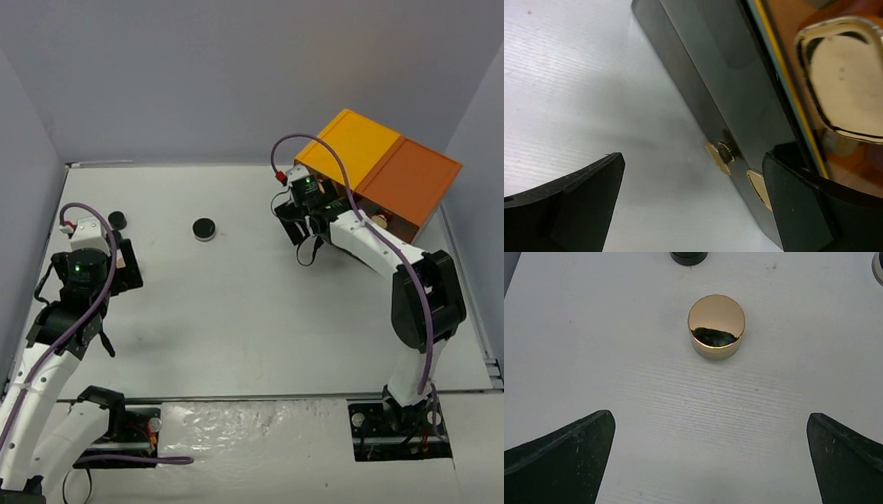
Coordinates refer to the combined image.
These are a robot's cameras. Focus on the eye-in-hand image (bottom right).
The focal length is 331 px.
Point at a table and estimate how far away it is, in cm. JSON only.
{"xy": [794, 384], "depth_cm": 34.6}
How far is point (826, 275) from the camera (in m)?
0.37
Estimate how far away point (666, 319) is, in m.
0.36
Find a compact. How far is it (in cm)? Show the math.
Pixel: (716, 326)
Edge pixels: (712, 295), (722, 359)
Apparent span = √((722 - 712)² + (359 - 295)²) = 65 px
Physical span ≈ 6.4 cm
Depth = focal length · physical span / apparent span = 331 · 6.4 / 65 = 32.6 cm
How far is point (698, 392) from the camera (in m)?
0.34
